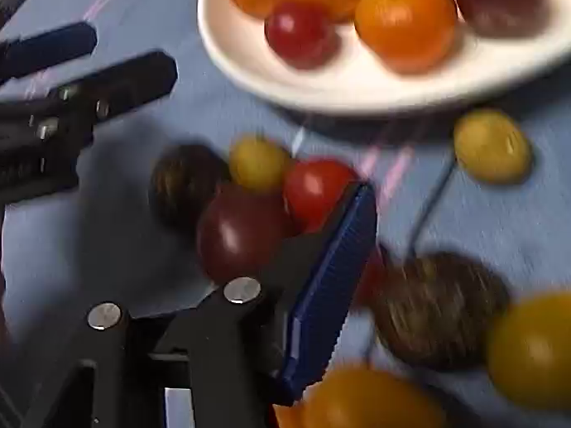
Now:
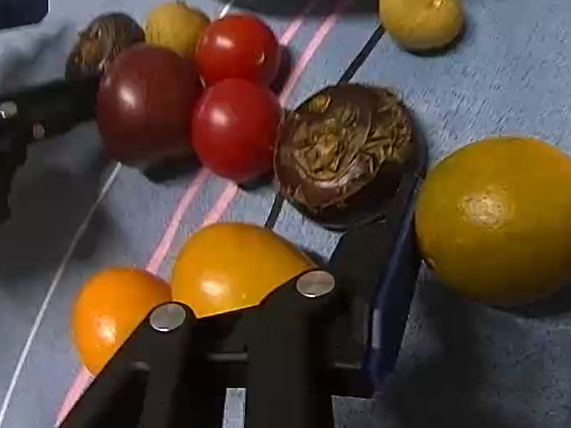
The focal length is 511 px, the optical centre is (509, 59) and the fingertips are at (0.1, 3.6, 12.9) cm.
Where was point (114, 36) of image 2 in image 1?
[198, 169]
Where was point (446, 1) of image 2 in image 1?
[516, 142]
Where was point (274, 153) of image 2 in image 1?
[375, 295]
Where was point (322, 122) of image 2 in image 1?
[421, 288]
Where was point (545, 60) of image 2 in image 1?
out of view
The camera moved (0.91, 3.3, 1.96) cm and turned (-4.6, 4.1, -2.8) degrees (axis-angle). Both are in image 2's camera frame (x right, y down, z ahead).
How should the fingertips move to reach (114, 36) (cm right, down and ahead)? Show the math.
In image 1: (198, 169)
Lens distortion: too large to triangulate
Depth ≈ 15.7 cm
Right of the camera ≈ -15.6 cm
Down from the camera ≈ -0.9 cm
From the fingertips = (right, down, depth) - fingertips = (-15.6, -0.9, 15.7) - (0.1, 3.6, 12.9) = (-15.7, -4.5, 2.8) cm
Between the fingers? no
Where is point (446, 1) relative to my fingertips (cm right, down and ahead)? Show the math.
In image 1: (516, 142)
Lens distortion: small
Without the rotation = (516, 142) rotated by (4.6, -4.1, 2.8) degrees = (476, 100)
Disparity in y = 100 - 1 = 99 px
Pixels from centre = 100 - 59 = 41 px
Depth = (focal length · move down - pixels from centre · move ahead) / disparity = (511 · 3.3 - 41 · 1.96) / 99 = (1686.3 - 80.36) / 99 = 1605.94 / 99 = 16.2 cm
Right of the camera = (x - centre x) · depth / focal length = (446 - 509) · 16.2 / 511 = -2.0 cm
Down from the camera = (y - centre y) · depth / focal length = (1 - 59) · 16.2 / 511 = -1.8 cm
From the fingertips = (right, down, depth) - fingertips = (-2.0, -1.8, 16.2) - (0.1, 3.6, 12.9) = (-2.1, -5.4, 3.3) cm
Between the fingers? no
